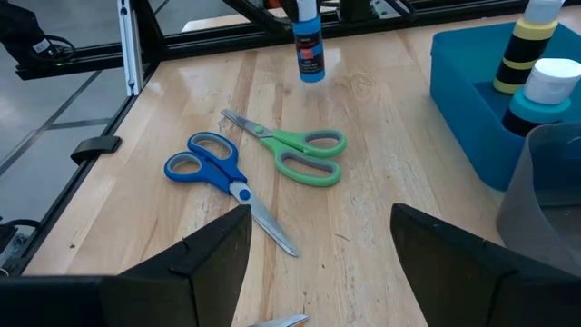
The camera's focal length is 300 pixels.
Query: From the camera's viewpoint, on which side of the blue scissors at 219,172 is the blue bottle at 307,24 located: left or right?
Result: right
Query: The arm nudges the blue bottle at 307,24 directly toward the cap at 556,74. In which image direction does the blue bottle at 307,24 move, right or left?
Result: right
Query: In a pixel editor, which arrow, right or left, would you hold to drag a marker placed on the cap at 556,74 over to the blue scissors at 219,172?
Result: left
